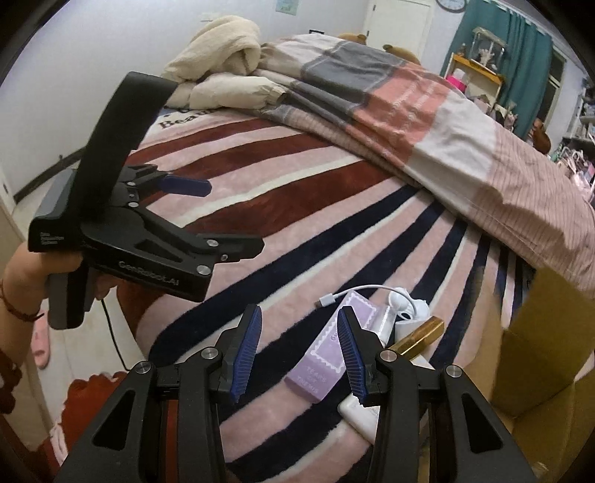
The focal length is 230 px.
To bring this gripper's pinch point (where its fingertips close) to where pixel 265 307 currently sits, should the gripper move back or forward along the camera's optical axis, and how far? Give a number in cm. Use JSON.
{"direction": "forward", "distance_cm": 9.6}

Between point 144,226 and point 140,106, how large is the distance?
0.229 ft

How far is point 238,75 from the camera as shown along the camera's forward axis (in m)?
0.513

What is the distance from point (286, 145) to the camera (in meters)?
0.447

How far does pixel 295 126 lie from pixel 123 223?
511 mm

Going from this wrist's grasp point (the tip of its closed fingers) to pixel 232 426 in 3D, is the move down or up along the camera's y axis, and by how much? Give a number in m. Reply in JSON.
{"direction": "down", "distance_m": 0.110}

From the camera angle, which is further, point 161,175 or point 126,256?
point 161,175

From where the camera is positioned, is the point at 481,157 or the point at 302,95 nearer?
the point at 481,157

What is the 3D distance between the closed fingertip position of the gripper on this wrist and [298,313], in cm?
10.1

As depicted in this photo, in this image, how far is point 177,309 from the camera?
20.3 cm

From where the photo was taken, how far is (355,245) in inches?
11.87

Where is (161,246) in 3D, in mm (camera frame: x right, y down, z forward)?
(-71, -4, 105)

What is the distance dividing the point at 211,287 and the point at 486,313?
39.7 centimetres

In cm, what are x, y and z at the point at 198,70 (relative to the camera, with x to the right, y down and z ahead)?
(-28.6, -53.4, 45.9)

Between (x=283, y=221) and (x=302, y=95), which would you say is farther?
(x=302, y=95)

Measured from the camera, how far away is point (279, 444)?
144 mm

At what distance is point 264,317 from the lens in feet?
0.715

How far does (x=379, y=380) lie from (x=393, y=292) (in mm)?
207

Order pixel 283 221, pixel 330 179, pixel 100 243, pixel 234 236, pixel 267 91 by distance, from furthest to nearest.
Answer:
pixel 267 91 → pixel 330 179 → pixel 283 221 → pixel 234 236 → pixel 100 243

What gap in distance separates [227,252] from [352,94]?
502 mm

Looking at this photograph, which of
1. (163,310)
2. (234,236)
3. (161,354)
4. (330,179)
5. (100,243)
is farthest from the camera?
(330,179)

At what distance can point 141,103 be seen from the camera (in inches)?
2.79

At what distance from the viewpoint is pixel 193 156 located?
1.217 ft

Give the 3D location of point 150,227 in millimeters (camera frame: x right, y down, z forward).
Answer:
(-86, -15, 115)

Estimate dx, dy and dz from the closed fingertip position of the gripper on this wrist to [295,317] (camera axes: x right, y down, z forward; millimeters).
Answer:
(-3, 27, 95)

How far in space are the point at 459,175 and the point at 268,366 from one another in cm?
46.4

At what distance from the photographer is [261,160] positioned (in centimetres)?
38.9
